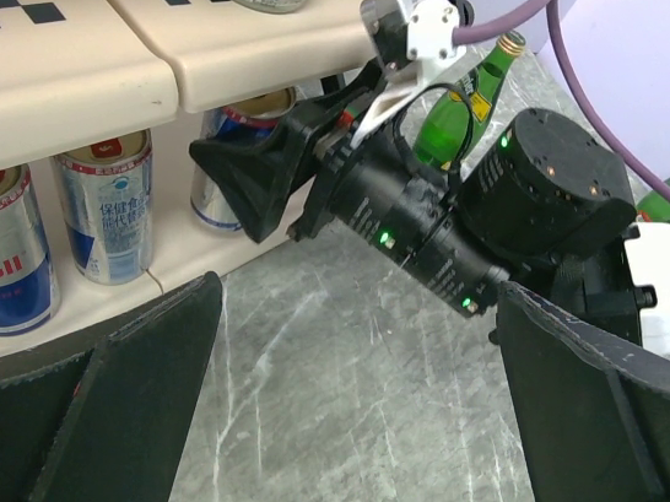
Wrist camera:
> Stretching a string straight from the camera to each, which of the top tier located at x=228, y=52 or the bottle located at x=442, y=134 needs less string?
the top tier
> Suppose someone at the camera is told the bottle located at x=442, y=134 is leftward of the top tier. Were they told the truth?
no
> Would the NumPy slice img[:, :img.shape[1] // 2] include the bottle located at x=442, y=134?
no
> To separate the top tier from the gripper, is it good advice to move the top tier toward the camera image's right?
no
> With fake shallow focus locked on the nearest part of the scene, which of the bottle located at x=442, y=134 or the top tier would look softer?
the bottle
